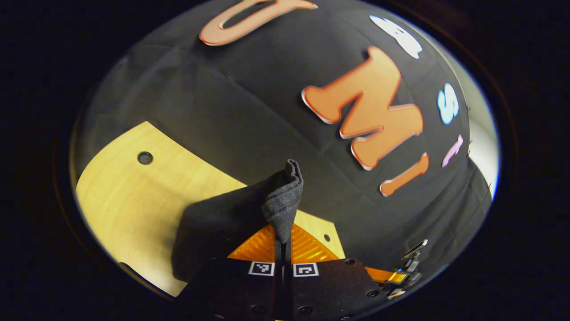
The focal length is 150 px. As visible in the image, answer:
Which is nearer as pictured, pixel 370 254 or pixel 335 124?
pixel 335 124

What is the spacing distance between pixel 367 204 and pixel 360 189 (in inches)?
6.69

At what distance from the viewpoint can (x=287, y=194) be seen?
0.114 m

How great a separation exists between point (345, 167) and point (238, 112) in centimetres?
37.2

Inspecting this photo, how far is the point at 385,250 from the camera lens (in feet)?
1.986

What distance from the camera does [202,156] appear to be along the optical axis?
18.73 inches

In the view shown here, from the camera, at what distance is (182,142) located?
441 millimetres

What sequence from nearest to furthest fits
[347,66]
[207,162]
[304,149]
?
[347,66], [304,149], [207,162]

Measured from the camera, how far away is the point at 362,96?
27.6cm

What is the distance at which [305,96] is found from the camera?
0.300 metres

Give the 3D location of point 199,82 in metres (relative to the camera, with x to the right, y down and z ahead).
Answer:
(-0.246, -0.266, 0.293)

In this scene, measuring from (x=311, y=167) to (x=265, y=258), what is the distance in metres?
0.386

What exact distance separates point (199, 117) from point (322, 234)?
747mm

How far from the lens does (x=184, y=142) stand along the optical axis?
0.441m

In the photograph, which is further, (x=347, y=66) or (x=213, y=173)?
(x=213, y=173)

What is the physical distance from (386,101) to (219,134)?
0.495m

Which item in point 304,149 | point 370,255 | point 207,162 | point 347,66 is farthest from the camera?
point 370,255

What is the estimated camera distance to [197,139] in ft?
1.392

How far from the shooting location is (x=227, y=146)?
424 mm

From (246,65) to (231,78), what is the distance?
54mm

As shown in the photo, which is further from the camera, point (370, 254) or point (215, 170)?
point (370, 254)

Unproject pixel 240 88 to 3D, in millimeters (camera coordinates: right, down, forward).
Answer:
(-113, -217, 302)

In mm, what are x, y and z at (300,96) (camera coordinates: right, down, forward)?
(37, -180, 304)
